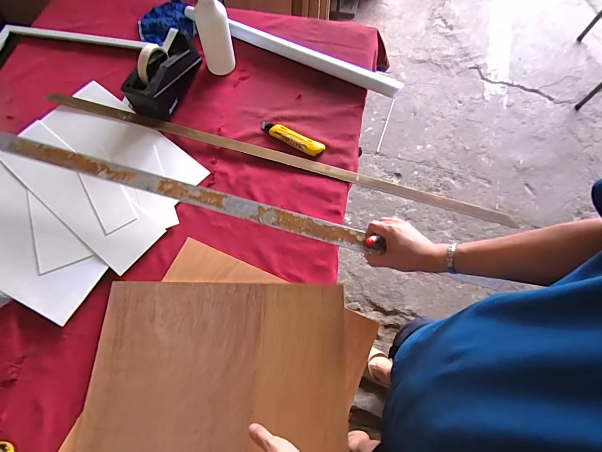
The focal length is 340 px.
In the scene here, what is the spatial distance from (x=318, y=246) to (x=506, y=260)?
31.2cm

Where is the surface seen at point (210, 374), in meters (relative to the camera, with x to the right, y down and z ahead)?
(-0.152, 0.251, 0.568)

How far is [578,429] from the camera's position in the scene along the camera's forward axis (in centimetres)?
21.4

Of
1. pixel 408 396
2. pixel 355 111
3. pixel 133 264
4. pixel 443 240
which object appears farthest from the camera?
pixel 443 240

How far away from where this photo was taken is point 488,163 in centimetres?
161.4

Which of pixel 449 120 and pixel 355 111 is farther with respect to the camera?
pixel 449 120

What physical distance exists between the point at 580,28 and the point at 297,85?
7.319 ft

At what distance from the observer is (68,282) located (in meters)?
0.62

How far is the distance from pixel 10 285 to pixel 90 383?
246 mm

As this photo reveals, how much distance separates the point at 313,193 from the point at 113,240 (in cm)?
40.2

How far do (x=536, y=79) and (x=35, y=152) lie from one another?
2216 millimetres

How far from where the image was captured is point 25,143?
655 mm

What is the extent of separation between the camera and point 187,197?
0.63m

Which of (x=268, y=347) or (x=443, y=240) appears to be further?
(x=443, y=240)

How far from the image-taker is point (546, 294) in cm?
32.8

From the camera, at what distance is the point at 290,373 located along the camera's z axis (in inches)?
22.57

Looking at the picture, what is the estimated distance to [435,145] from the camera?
5.390 feet

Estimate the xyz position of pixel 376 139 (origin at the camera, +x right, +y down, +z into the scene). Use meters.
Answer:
(0.376, -0.431, 1.670)

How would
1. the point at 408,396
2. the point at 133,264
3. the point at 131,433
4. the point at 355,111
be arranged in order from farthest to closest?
the point at 355,111, the point at 133,264, the point at 131,433, the point at 408,396

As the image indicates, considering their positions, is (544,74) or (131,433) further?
(544,74)

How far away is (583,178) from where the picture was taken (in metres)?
1.55

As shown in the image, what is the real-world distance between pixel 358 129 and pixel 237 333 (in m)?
0.50

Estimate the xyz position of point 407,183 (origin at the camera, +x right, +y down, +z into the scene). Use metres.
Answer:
(0.505, -0.199, 1.592)
